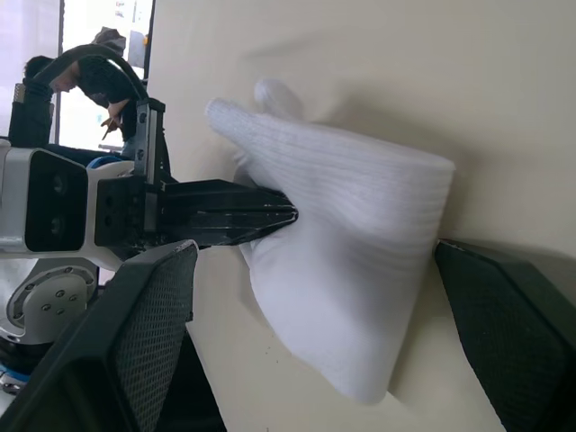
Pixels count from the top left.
<question>depth from camera for the surface at (140, 283)
A: 6.9 centimeters
B: 11.4 centimeters
C: 18.7 centimeters
D: 30.6 centimeters</question>
<answer>A</answer>
<question>depth from camera for the surface at (500, 391)
A: 4.9 centimeters
B: 7.1 centimeters</question>
<answer>B</answer>
<question>depth from camera for the surface at (8, 280)
A: 51.8 centimeters
B: 23.3 centimeters
C: 34.8 centimeters</question>
<answer>B</answer>
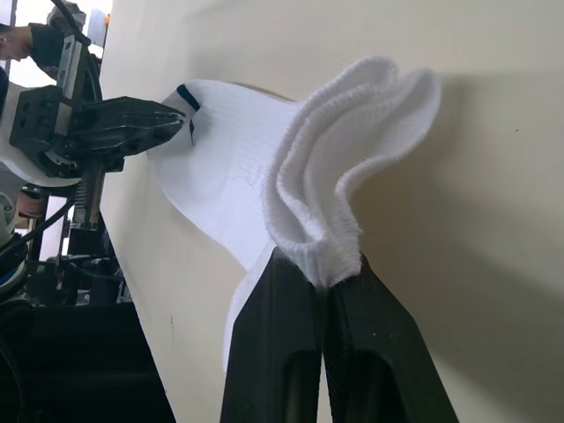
<question>depth from camera for the surface at (509, 120)
A: 8.9 centimeters
B: 4.5 centimeters</question>
<answer>A</answer>
<question>depth from camera for the surface at (520, 89)
A: 1.9 centimeters
B: 8.8 centimeters
C: 19.1 centimeters
D: 4.1 centimeters</question>
<answer>B</answer>
<question>depth from camera for the surface at (503, 122)
A: 18.5 centimeters
B: 4.4 centimeters
C: 37.8 centimeters
D: 9.0 centimeters</question>
<answer>D</answer>
